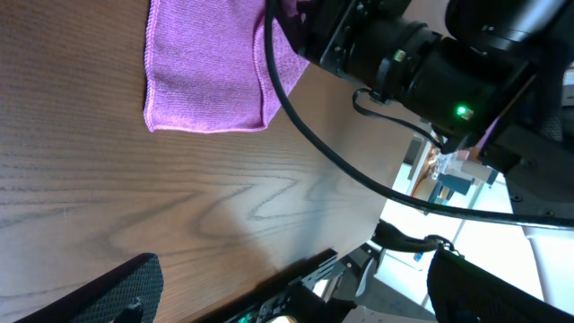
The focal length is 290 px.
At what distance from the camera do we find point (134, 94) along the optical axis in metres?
0.222

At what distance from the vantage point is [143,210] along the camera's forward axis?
10.56 inches

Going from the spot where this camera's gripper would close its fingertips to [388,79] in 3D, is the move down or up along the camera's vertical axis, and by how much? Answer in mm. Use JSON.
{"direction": "up", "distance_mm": 94}

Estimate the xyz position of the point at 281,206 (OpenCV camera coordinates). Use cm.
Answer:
(-1.2, 7.1, 46.6)

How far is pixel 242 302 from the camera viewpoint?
472 millimetres

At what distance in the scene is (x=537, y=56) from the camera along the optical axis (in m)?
0.160

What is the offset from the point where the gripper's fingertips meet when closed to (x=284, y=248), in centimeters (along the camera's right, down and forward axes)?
(-0.7, 12.4, 43.8)

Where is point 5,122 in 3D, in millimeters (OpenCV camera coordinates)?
(-167, -23, 170)

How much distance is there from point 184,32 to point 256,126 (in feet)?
0.449

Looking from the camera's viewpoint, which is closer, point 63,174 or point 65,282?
point 63,174

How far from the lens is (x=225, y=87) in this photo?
0.944ft

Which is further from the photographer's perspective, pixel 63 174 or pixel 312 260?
pixel 312 260

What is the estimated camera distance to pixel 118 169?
0.771ft

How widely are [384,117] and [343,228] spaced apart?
0.303 meters

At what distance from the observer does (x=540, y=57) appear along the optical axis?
15.9 centimetres

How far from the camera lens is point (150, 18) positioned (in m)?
0.209

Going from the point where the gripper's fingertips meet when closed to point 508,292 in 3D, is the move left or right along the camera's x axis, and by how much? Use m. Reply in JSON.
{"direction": "right", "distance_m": 0.049}

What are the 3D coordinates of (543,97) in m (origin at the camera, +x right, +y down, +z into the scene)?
(0.141, -0.036, 0.159)

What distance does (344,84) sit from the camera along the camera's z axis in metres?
0.475

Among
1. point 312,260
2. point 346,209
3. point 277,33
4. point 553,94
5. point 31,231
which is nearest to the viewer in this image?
point 553,94

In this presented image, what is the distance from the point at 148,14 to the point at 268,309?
1.576 ft

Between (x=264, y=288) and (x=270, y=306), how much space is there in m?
0.032

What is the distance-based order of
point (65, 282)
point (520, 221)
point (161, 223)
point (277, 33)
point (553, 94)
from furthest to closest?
point (277, 33)
point (161, 223)
point (65, 282)
point (520, 221)
point (553, 94)

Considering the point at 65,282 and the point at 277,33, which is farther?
the point at 277,33

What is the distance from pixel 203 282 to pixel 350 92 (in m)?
0.372

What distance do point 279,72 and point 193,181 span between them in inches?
6.17

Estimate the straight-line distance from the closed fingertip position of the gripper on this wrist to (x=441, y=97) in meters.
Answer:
0.161
